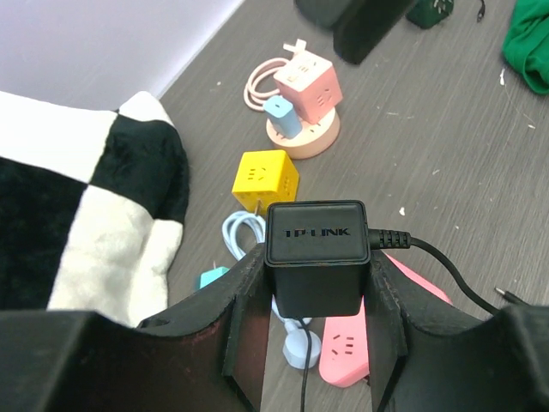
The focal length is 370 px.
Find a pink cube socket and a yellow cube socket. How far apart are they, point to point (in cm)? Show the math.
Pink cube socket: pixel (305, 79), depth ≈ 45.5 cm
Yellow cube socket: pixel (268, 176), depth ≈ 43.4 cm
Difference across the image ≈ 12.9 cm
Depth difference = 45.5 − 43.4 = 2.1 cm
Distance = √(difference across the image² + depth difference²) = √(12.9² + 2.1²) = 13.1 cm
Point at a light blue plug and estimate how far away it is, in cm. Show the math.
Location: (278, 107)
Edge pixels: (273, 96), (292, 136)
Apparent span = √((292 − 273)² + (136 − 96)²) = 44 px
True span ≈ 5.7 cm
Depth = focal length × true span ÷ apparent span = 370 × 5.7 ÷ 44 = 47.9 cm
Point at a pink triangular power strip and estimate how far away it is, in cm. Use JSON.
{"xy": [344, 356], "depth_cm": 33.6}
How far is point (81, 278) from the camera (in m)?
0.373
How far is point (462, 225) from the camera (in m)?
0.400
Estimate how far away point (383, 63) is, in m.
0.558
